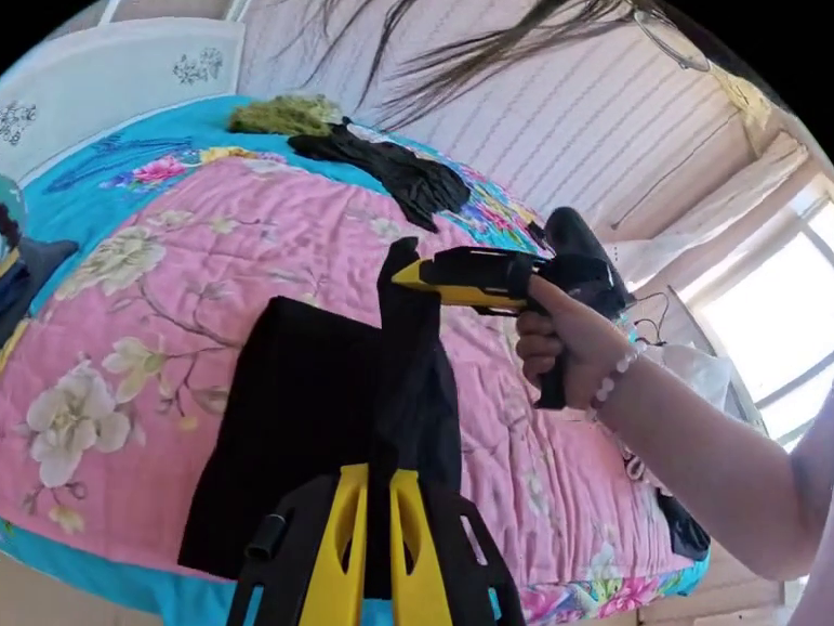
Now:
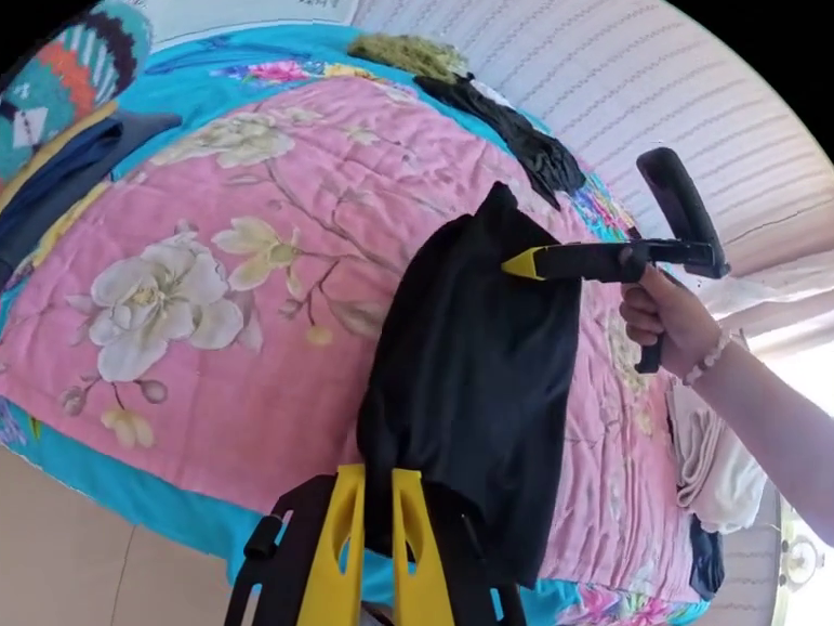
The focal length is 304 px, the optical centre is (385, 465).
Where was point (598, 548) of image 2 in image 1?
[526, 548]
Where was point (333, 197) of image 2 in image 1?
[195, 297]
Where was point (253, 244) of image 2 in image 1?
[131, 361]
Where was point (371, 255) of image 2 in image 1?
[226, 341]
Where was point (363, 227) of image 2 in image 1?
[220, 319]
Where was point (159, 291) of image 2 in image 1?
[71, 414]
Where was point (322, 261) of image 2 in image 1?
[186, 359]
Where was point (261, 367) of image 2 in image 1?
[147, 459]
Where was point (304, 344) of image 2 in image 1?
[178, 433]
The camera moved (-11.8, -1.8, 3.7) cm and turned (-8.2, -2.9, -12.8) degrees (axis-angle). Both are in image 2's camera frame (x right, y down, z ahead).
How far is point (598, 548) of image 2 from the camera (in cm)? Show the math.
In image 1: (526, 548)
Lens distortion: too large to triangulate
Depth by eye ≈ 37.8 cm
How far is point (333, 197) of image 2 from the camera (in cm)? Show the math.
In image 1: (195, 297)
Lens distortion: too large to triangulate
Depth by eye ≈ 25.6 cm
